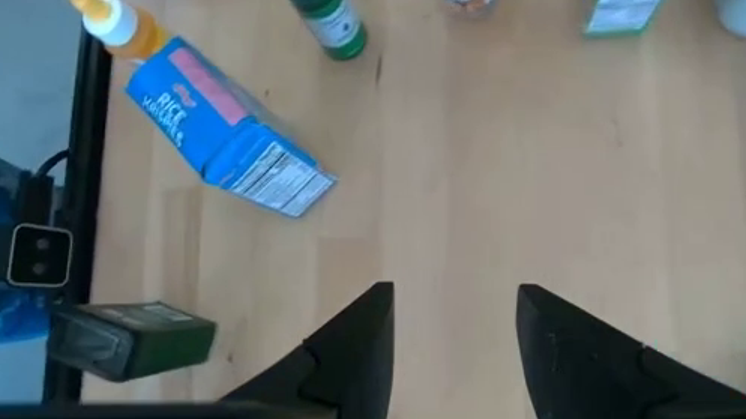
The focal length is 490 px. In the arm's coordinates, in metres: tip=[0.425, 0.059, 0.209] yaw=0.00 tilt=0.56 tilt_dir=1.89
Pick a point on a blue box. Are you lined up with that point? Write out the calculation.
Blue box: at (224, 128)
Spot straight below the gripper: (496, 306)
Gap right in the image ≈ -0.123 m
Gap up in the image ≈ 0.084 m
Image right, in the arm's axes = (cos(yaw), sin(yaw)) = (cos(0.00), sin(0.00)) = (1.000, 0.000)
Image up, in the arm's axes = (-sin(yaw), cos(yaw)) = (0.000, 1.000)
Move = gap right × image right + gap up × image up = -0.123 × (1.000, 0.000) + 0.084 × (0.000, 1.000) = (-0.123, 0.084) m
New position = tip + move = (0.425, 0.059) + (-0.123, 0.084) = (0.302, 0.143) m
Length of the move = √((-0.123)² + 0.084²) = 0.149 m
Lined up (within 0.02 m)? 0.149 ≥ 0.02, so no
